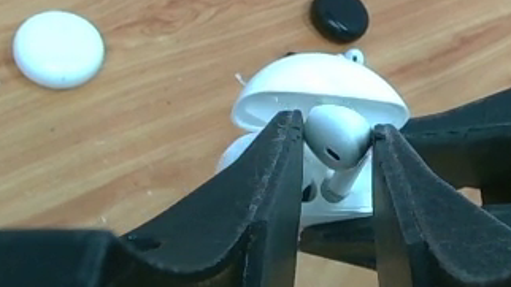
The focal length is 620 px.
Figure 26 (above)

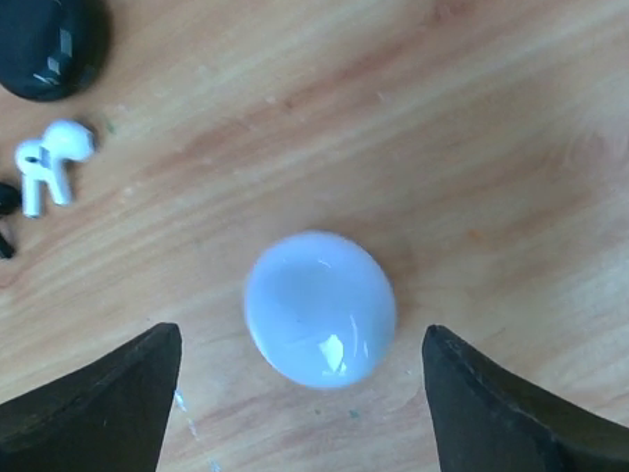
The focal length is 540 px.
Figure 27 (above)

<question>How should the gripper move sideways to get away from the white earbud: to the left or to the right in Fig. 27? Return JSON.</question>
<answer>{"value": "right"}</answer>
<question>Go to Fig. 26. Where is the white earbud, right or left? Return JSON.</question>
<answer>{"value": "right"}</answer>
